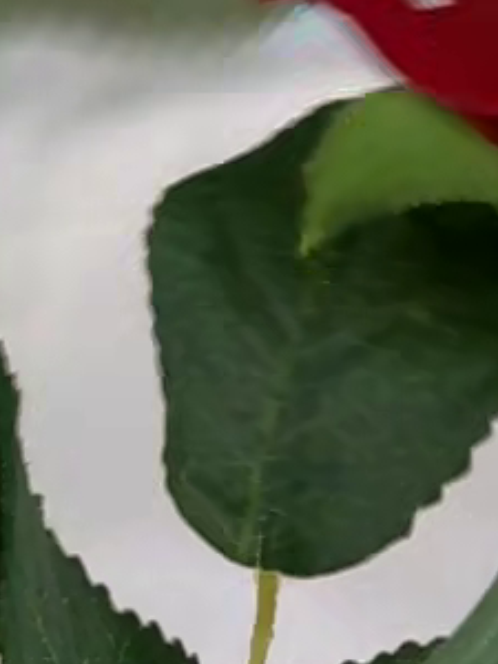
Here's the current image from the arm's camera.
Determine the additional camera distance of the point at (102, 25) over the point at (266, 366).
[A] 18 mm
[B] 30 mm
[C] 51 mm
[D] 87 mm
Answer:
D
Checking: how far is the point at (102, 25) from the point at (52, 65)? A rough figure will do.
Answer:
13 mm
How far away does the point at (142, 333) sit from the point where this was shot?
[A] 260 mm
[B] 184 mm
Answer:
B
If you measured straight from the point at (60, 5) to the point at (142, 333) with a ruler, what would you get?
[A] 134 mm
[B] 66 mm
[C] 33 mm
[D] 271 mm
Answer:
B
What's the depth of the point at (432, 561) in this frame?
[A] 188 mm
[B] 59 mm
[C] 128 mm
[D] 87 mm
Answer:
A
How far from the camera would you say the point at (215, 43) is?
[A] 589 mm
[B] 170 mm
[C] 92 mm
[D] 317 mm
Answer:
B
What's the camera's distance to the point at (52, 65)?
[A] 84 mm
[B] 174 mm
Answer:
B
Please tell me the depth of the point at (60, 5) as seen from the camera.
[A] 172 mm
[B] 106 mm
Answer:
A
